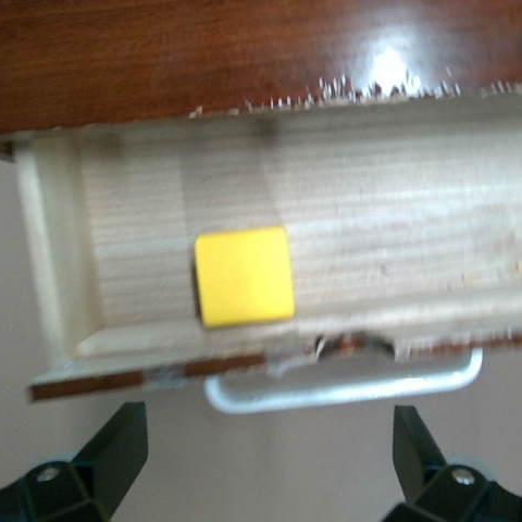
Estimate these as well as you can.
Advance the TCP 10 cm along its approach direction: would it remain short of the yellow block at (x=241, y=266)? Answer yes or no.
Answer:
no
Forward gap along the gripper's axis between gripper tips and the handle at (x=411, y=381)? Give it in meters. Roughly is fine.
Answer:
0.09 m more.
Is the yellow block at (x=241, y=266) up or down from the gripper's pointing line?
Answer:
You'd move up.
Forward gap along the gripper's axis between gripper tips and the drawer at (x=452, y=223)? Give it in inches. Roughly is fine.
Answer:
About 5 in.
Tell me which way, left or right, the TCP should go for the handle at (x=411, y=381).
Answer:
Right, judging by the image.
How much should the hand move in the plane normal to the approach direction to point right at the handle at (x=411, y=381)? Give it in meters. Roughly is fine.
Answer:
Go 0.08 m right and 0.02 m down.
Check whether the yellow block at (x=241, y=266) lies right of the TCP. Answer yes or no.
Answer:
no
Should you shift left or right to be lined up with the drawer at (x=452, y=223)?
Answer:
The answer is right.
